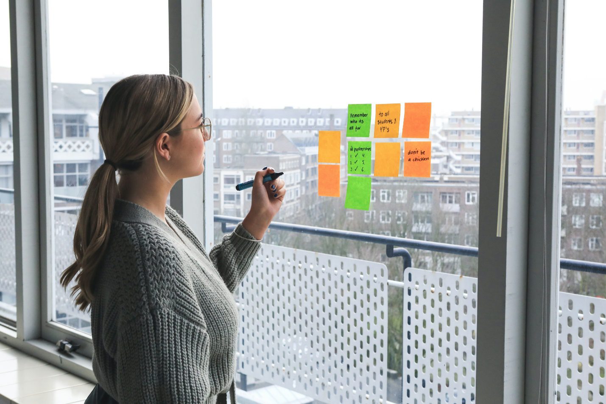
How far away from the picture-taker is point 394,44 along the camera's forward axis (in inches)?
61.9

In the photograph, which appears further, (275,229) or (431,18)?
(275,229)

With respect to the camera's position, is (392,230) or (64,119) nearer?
(392,230)

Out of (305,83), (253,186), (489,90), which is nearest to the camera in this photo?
(489,90)

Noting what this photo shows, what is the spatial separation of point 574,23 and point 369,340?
1.04 metres

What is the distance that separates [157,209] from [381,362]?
882mm

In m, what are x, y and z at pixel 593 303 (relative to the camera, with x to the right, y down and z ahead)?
(0.61, 0.21, 1.21)

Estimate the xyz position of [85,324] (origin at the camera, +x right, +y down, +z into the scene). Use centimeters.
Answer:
(-97, 55, 258)

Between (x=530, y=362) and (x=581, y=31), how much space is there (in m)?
0.69

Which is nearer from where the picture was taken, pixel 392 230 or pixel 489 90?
pixel 489 90

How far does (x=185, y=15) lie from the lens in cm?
189

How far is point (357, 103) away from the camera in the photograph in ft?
5.36

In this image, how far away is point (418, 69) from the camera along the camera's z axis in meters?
1.52

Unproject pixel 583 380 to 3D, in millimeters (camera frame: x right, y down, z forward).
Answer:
(598, 380, 1233)

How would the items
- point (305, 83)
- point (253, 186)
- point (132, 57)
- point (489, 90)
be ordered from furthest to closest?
point (132, 57) → point (305, 83) → point (253, 186) → point (489, 90)

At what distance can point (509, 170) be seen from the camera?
1168 millimetres

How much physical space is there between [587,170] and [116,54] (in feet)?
6.28

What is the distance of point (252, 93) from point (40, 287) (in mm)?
1495

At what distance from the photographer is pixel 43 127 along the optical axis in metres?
2.62

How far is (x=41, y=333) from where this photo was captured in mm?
2746

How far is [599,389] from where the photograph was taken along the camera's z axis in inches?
48.6

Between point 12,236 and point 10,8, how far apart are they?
1159 mm

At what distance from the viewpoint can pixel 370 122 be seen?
5.17 feet
